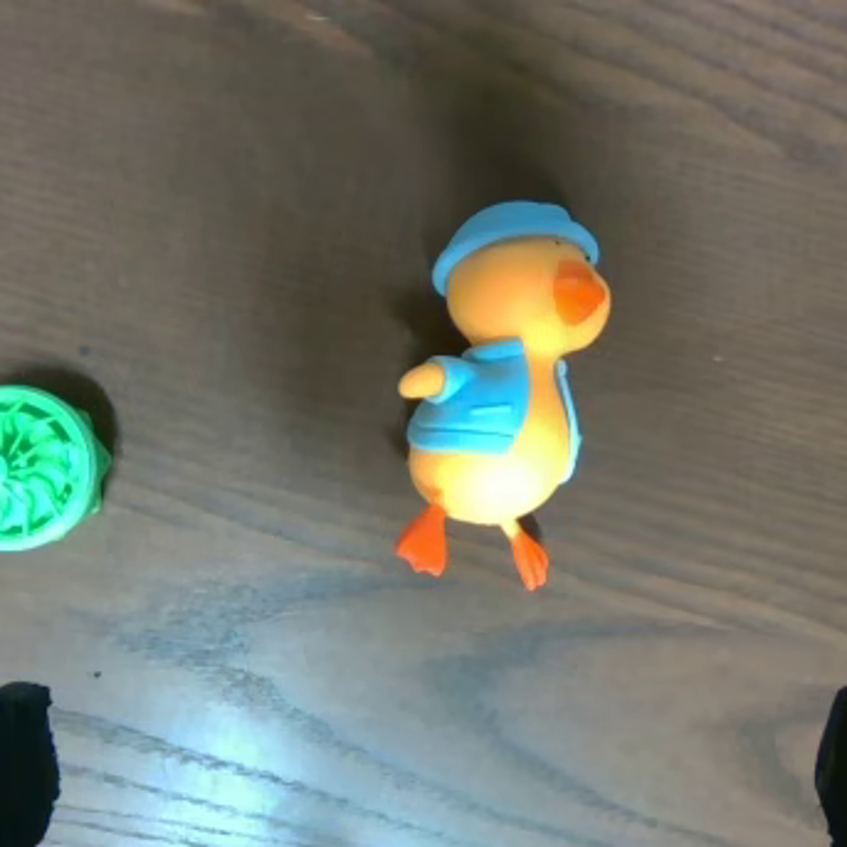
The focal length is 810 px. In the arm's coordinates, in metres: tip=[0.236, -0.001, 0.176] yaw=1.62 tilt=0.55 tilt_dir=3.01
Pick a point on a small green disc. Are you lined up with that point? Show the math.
Small green disc: at (16, 455)
Spot straight below the gripper: (362, 583)
Offset right in the picture ~ -0.110 m
Offset up in the picture ~ 0.041 m
Picture right, in the arm's axes = (cos(yaw), sin(yaw)) = (cos(1.62), sin(1.62)) = (-0.049, 0.999)
Picture up, in the arm's axes = (-sin(yaw), cos(yaw)) = (-0.999, -0.049)
Move = offset right * picture right + offset up * picture up = -0.110 * (-0.049, 0.999) + 0.041 * (-0.999, -0.049) = (-0.036, -0.112) m
New position = tip + move = (0.236, -0.001) + (-0.036, -0.112) = (0.200, -0.113) m
Length of the move = sqrt((-0.036)**2 + (-0.112)**2) = 0.118 m
Lined up (within 0.02 m)? 0.118 >= 0.02, so no
